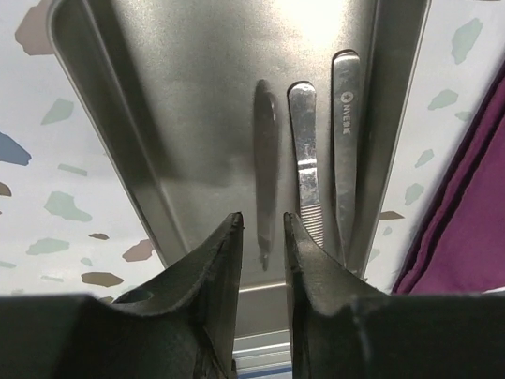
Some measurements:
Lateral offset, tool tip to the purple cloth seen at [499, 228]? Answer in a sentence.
Measured sideways from the fingers, the position of the purple cloth seen at [499, 228] is 13.9 centimetres to the right.
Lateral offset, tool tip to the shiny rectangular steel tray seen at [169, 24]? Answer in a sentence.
Measured sideways from the fingers, the position of the shiny rectangular steel tray seen at [169, 24] is 2.6 centimetres to the left.
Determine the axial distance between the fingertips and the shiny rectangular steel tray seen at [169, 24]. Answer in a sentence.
The approach-axis offset between the TCP and the shiny rectangular steel tray seen at [169, 24] is 2.2 centimetres.
